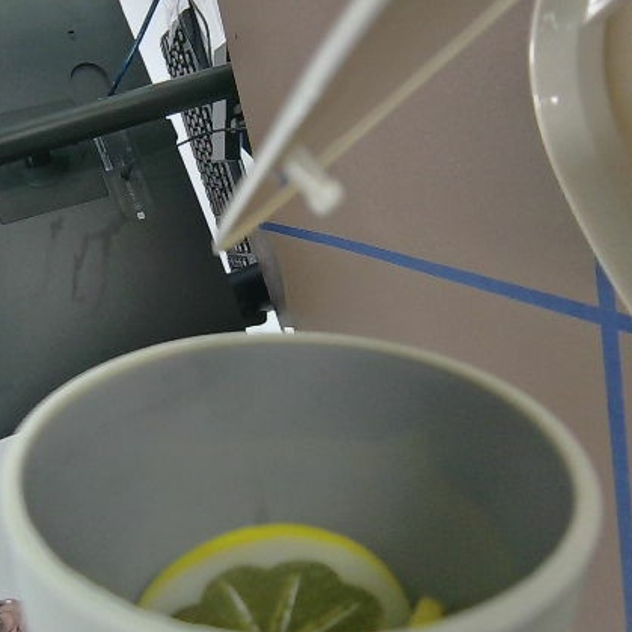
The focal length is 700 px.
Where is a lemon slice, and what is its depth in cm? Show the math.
Location: (260, 578)
Edges: (154, 579), (397, 579)
Size in the image = 397 - 154 = 243 px
True size ≈ 4.6 cm
Distance from the camera = focal length · true size / size in the image = 700 · 4.6 / 243 = 13.3 cm
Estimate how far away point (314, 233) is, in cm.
62.3
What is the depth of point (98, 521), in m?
0.125
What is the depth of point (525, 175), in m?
0.370
